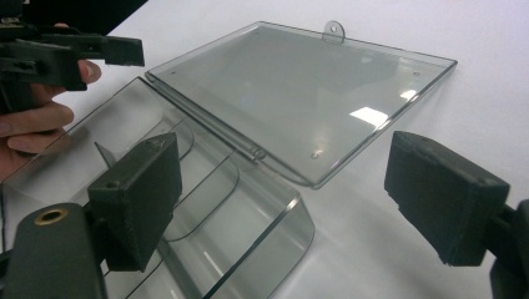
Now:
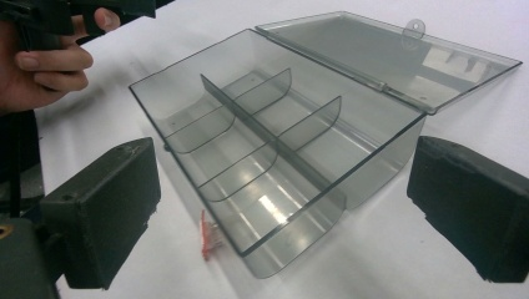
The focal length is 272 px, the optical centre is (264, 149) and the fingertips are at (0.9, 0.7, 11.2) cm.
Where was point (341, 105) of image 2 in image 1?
[235, 163]
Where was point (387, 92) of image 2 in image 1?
[261, 161]
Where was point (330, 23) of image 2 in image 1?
[246, 39]
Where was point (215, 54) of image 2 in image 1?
[110, 111]
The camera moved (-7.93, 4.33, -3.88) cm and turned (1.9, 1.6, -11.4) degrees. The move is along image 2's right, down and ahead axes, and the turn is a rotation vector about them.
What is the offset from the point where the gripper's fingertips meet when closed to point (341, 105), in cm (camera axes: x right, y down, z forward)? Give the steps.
In image 1: (235, 163)
Lens distortion: small
With the camera's turn undone = (235, 163) rotated by (-1.9, -1.6, 11.4) degrees = (224, 165)
Disparity in x = 224 - 341 = -117 px
Pixels from centre = 224 - 264 = -40 px
Depth = (focal length · move right - pixels from centre · move ahead) / disparity = (272 · (-7.93) - (-40) · (-3.88)) / (-117) = (-2156.96 - 155.2) / (-117) = -2312.16 / (-117) = 19.8 cm
Right of the camera = (x - centre x) · depth / focal length = (341 - 264) · 19.8 / 272 = 5.6 cm
Down from the camera = (y - centre y) · depth / focal length = (105 - 149) · 19.8 / 272 = -3.2 cm
From the fingertips = (right, down, depth) - fingertips = (5.6, -3.2, 19.8) - (0.9, 0.7, 11.2) = (4.7, -3.9, 8.6) cm
Between the fingers? no
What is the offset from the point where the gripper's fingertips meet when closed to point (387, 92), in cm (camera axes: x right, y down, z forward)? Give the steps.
In image 1: (261, 161)
Lens distortion: small
With the camera's turn undone = (261, 161) rotated by (-1.9, -1.6, 11.4) degrees = (250, 168)
Disparity in x = 250 - 387 = -137 px
Pixels from centre = 250 - 264 = -14 px
Depth = (focal length · move right - pixels from centre · move ahead) / disparity = (272 · (-7.93) - (-14) · (-3.88)) / (-137) = (-2156.96 - 54.32) / (-137) = -2211.28 / (-137) = 16.1 cm
Right of the camera = (x - centre x) · depth / focal length = (387 - 264) · 16.1 / 272 = 7.3 cm
Down from the camera = (y - centre y) · depth / focal length = (92 - 149) · 16.1 / 272 = -3.4 cm
From the fingertips = (right, down, depth) - fingertips = (7.3, -3.4, 16.1) - (0.9, 0.7, 11.2) = (6.4, -4.1, 4.9) cm
Between the fingers? no
